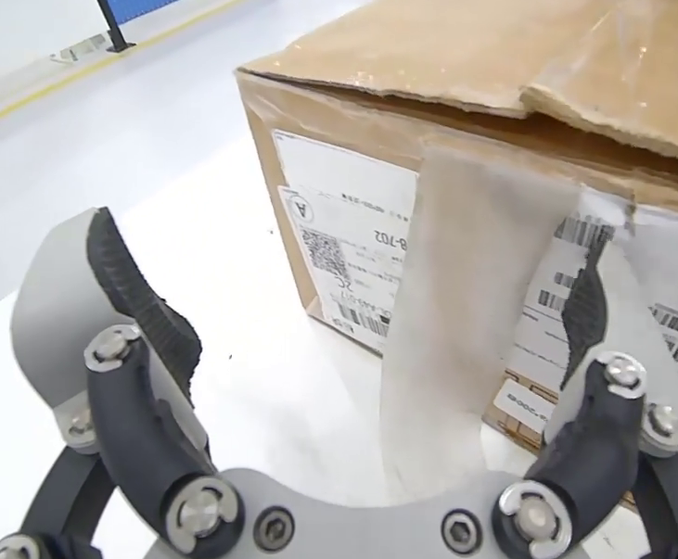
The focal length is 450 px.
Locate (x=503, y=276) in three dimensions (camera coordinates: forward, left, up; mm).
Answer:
(139, -52, 1)

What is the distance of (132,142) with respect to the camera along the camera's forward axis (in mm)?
1826

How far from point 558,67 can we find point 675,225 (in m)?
0.059

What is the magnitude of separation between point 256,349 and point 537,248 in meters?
0.194

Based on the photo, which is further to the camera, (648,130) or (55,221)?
(55,221)

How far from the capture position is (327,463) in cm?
22.7

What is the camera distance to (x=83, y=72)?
2.458 metres

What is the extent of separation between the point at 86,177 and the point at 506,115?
74.58 inches

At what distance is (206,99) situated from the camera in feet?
6.569

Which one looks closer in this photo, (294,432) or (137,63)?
(294,432)

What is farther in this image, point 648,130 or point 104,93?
point 104,93

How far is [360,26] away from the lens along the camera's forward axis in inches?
7.44

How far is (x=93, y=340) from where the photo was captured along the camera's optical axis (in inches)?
3.32

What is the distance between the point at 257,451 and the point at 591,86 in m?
0.216

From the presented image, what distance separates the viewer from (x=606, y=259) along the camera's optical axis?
10.5cm

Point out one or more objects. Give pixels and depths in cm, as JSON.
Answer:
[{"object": "loose tape strip", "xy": [451, 316], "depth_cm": 15.9}]

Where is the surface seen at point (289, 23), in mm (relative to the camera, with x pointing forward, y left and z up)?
(2565, 309, 1568)

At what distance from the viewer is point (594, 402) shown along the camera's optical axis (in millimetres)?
78
